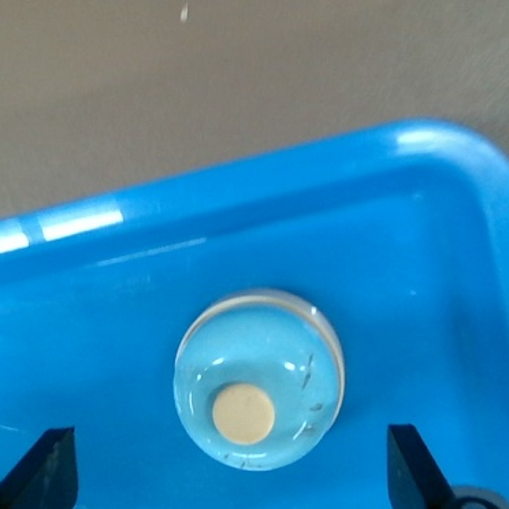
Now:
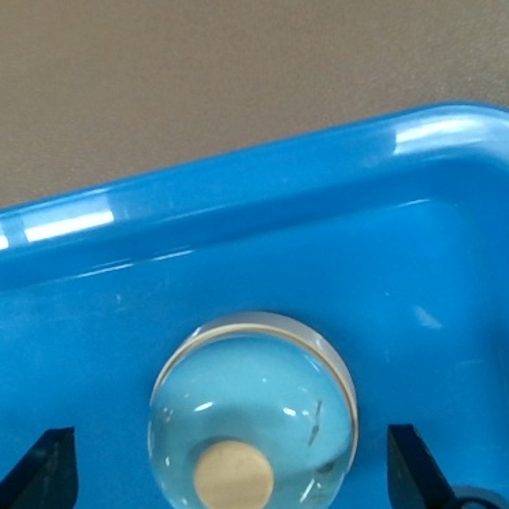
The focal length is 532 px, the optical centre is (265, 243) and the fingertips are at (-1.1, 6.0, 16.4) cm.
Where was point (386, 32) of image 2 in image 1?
[366, 59]
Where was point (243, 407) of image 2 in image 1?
[251, 360]
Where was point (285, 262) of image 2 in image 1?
[285, 247]
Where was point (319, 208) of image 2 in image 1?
[313, 203]
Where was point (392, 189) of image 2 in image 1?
[371, 187]
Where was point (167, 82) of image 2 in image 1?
[188, 102]
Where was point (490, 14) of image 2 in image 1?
[450, 45]
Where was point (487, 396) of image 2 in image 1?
[450, 358]
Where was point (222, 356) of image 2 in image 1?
[233, 322]
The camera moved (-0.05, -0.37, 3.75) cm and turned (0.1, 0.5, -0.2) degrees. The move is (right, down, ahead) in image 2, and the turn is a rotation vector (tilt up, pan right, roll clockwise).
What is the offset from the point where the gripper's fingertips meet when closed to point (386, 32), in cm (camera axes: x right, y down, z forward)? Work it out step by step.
Match in image 1: (366, 59)
Lens distortion: small
With the camera's turn undone = (366, 59) rotated by (-0.1, -0.5, 0.2) degrees = (362, 61)
Disparity in y = 61 − 32 = 29 px
Pixels from centre = 61 − 243 = -182 px
Depth = (focal length × move down − pixels from centre × move ahead) ÷ disparity = (532 × (-0.37) − (-182) × 3.75) ÷ 29 = (-196.84 − (-682.5)) ÷ 29 = 485.66 ÷ 29 = 16.7 cm
Right of the camera = (x − centre x) × depth ÷ focal length = (386 − 265) × 16.7 ÷ 532 = 3.8 cm
Down from the camera = (y − centre y) × depth ÷ focal length = (32 − 243) × 16.7 ÷ 532 = -6.6 cm
From the fingertips = (right, down, depth) − fingertips = (3.8, -6.6, 16.7) − (-1.1, 6.0, 16.4) = (4.9, -12.6, 0.3) cm
Would closing now pinch that exact spot? no
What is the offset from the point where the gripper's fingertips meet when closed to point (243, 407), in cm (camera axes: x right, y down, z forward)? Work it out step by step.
Match in image 1: (251, 360)
Lens distortion: small
With the camera's turn undone = (251, 360) rotated by (-0.1, -0.5, 0.2) degrees = (246, 361)
Disparity in y = 361 − 407 = -46 px
Pixels from centre = 361 − 243 = 118 px
Depth = (focal length × move down − pixels from centre × move ahead) ÷ disparity = (532 × (-0.37) − 118 × 3.75) ÷ (-46) = (-196.84 − 442.5) ÷ (-46) = -639.34 ÷ (-46) = 13.9 cm
Right of the camera = (x − centre x) × depth ÷ focal length = (243 − 265) × 13.9 ÷ 532 = -0.6 cm
Down from the camera = (y − centre y) × depth ÷ focal length = (407 − 243) × 13.9 ÷ 532 = 4.3 cm
From the fingertips = (right, down, depth) − fingertips = (-0.6, 4.3, 13.9) − (-1.1, 6.0, 16.4) = (0.5, -1.7, -2.5) cm
Would closing now pinch that exact spot? no
